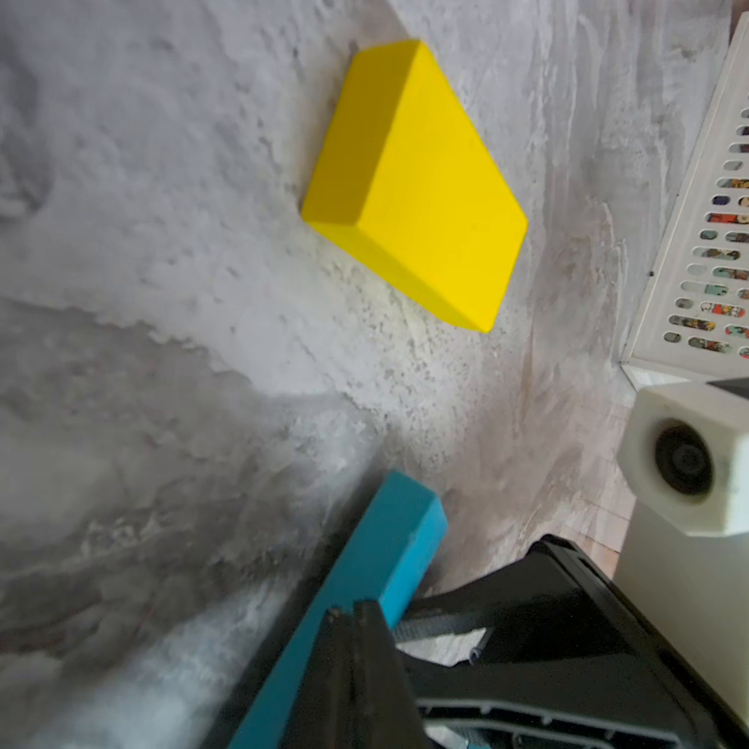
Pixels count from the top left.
<question>Is my end effector aligned on the light blue block located at (388, 553) inside 2 cm?</question>
<answer>Yes.</answer>
<question>State the distance between the gripper fingertips and the yellow block located at (410, 197).</question>
<answer>~8.2 cm.</answer>
<question>how far ahead of the gripper tips is the light blue block located at (388, 553) along its axis</question>
<answer>~1.5 cm.</answer>
